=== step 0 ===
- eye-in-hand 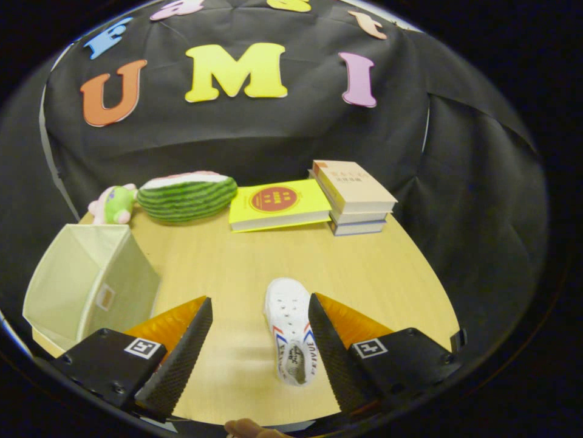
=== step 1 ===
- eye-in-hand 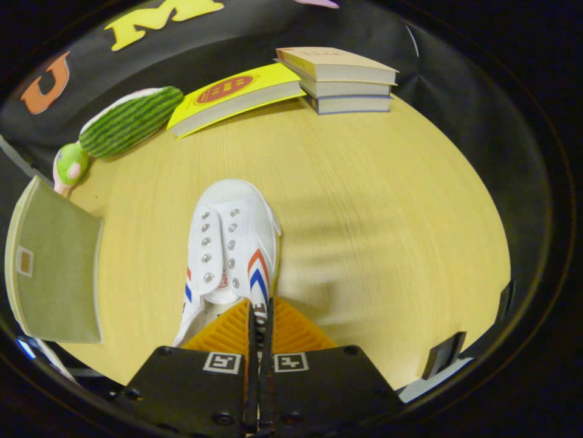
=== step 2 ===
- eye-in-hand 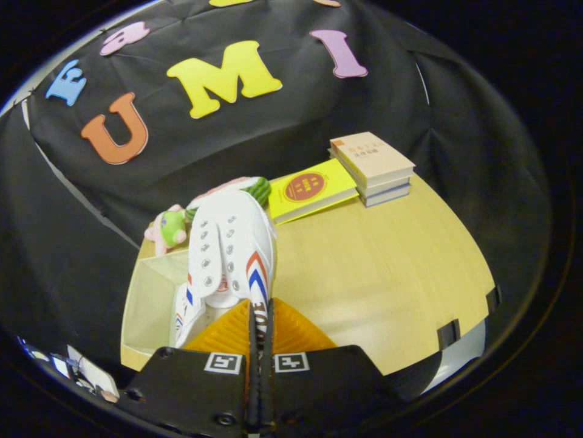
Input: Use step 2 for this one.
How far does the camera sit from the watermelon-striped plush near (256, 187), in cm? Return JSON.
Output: {"answer_cm": 59.0}
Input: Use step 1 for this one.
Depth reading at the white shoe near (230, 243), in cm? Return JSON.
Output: {"answer_cm": 15.4}
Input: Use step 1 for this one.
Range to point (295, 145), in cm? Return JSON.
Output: {"answer_cm": 28.0}
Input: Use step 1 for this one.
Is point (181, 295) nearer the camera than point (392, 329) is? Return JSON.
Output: {"answer": false}
